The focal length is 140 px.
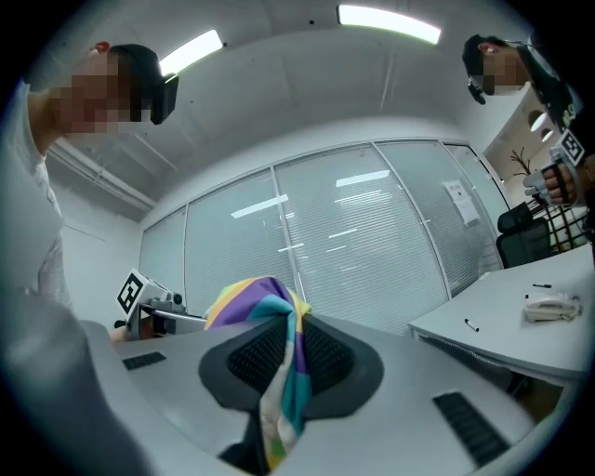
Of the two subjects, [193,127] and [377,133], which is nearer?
[377,133]

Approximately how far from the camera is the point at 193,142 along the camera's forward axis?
1466 millimetres

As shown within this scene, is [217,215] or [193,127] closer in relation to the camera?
[217,215]

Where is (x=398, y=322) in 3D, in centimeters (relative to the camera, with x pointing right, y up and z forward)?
(65.9, -52.9, 73.3)

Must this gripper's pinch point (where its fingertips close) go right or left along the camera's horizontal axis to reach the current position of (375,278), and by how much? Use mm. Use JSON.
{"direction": "right", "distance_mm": 516}

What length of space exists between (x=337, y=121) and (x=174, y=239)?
7.347 ft

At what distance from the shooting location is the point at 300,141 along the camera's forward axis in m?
1.270

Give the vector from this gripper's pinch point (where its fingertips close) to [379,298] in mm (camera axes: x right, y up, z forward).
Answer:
(538, -319, 696)

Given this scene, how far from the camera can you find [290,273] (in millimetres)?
952

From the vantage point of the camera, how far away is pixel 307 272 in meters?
0.933

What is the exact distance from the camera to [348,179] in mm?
1083

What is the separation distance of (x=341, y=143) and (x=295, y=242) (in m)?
1.084

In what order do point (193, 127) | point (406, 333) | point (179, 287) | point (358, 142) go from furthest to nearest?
point (193, 127)
point (358, 142)
point (179, 287)
point (406, 333)

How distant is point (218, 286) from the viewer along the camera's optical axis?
0.988 meters

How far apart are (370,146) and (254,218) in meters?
1.323

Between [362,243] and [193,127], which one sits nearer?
[362,243]

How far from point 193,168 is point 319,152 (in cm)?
156.5

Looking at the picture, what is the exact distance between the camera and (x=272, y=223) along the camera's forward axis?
1.073m

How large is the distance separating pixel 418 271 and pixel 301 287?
837 millimetres

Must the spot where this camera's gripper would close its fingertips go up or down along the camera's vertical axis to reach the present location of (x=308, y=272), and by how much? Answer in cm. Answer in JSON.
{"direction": "down", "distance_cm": 15.8}

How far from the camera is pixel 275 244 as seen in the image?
1025 mm

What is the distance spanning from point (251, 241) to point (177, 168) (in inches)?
72.54

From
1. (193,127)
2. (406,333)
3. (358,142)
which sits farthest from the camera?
(193,127)

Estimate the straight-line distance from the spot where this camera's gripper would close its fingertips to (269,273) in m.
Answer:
0.905

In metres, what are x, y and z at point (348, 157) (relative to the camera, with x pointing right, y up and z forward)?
(0.466, 0.786, 1.154)

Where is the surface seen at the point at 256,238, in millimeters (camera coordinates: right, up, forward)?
(-325, 25, 1059)

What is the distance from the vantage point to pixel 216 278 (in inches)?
39.78
